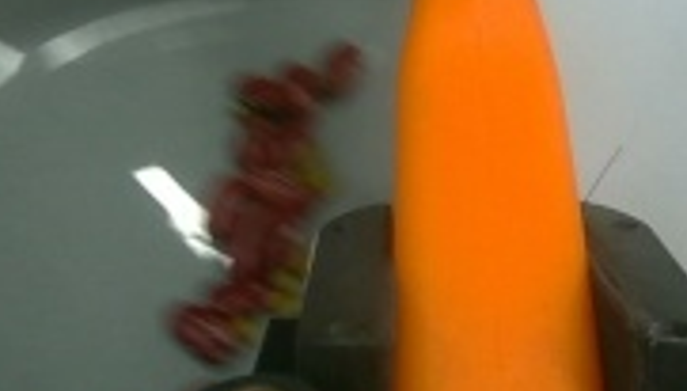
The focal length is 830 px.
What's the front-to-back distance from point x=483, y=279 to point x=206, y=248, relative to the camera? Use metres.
0.092 meters
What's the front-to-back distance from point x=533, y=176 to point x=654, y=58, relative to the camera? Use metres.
0.101 meters
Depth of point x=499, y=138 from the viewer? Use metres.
0.100 meters
